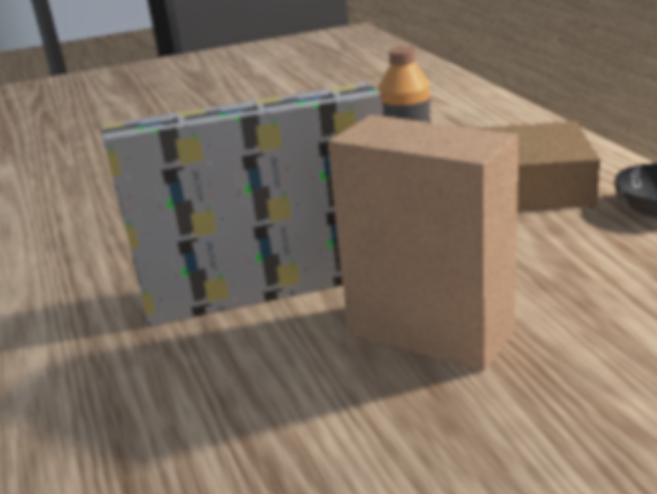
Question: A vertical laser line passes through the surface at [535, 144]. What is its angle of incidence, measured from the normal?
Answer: Roughly 0 deg.

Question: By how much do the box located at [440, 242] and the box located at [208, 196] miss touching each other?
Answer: Roughly 4 cm.

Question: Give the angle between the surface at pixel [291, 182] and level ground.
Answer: Roughly 90 deg.

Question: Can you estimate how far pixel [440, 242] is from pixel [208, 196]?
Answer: Roughly 21 cm.

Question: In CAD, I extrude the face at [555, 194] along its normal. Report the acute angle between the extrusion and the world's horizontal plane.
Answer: Roughly 0 deg.

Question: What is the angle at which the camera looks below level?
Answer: Roughly 27 deg.

